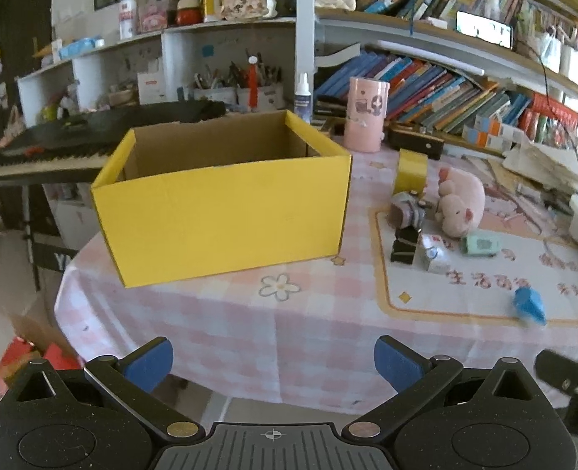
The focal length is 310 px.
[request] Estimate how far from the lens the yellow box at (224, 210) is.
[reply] 272 millimeters
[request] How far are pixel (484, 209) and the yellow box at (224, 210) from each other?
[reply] 451 millimeters
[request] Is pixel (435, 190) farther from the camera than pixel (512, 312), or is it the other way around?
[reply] pixel (435, 190)
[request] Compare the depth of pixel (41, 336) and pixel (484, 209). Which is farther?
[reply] pixel (41, 336)
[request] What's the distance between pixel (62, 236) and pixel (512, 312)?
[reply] 1666 millimeters
